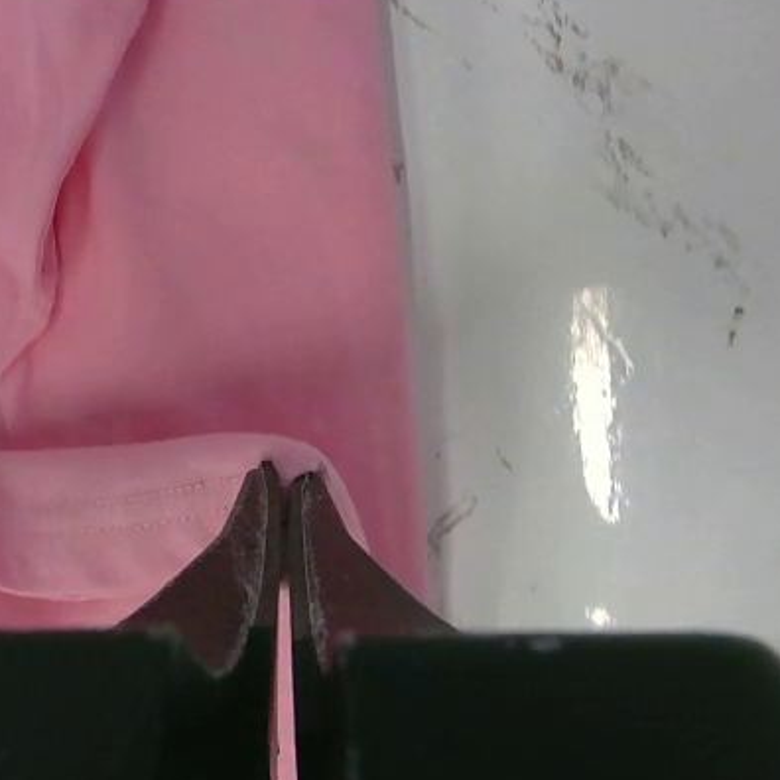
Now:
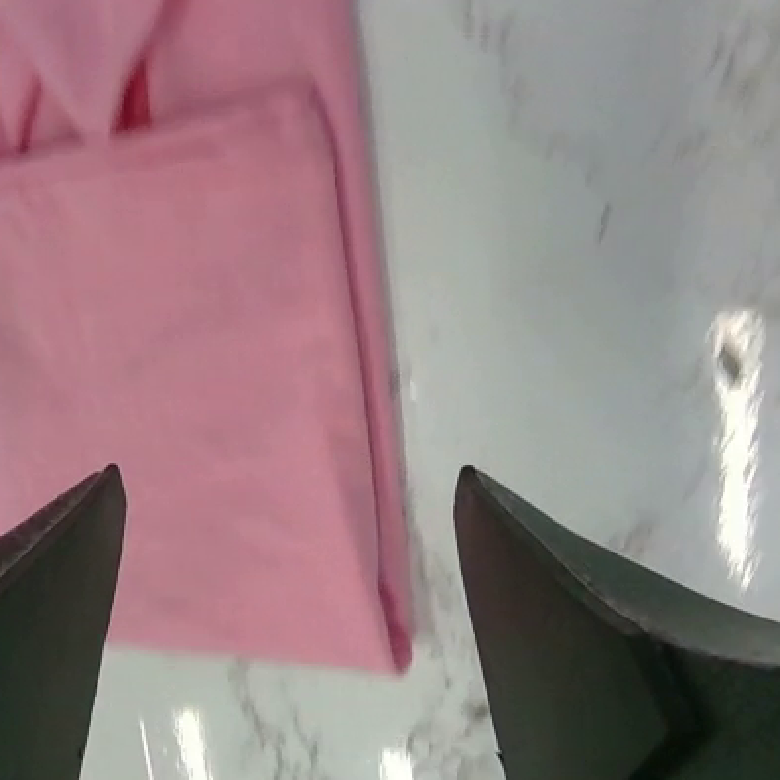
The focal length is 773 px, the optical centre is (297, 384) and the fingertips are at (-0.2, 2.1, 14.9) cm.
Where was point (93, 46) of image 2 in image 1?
[10, 133]
